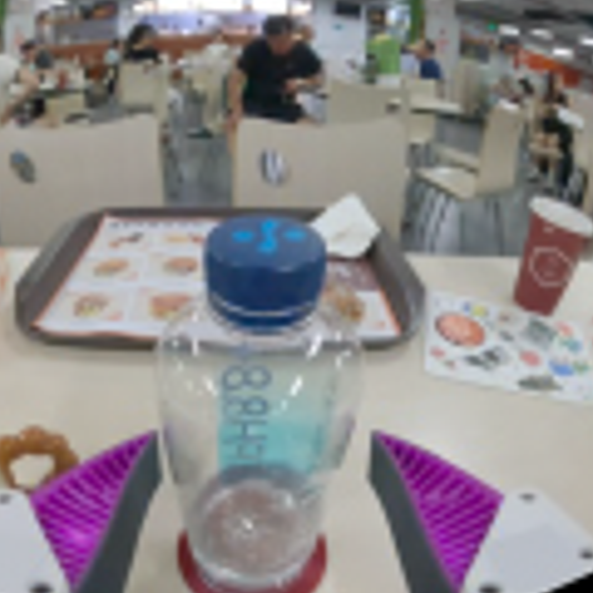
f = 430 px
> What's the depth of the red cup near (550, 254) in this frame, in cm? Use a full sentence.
From the lens, the red cup near (550, 254) is about 42.4 centimetres away.
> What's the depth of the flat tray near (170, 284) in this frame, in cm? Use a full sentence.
From the lens, the flat tray near (170, 284) is about 45.3 centimetres away.
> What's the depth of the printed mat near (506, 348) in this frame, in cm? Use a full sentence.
From the lens, the printed mat near (506, 348) is about 41.6 centimetres away.
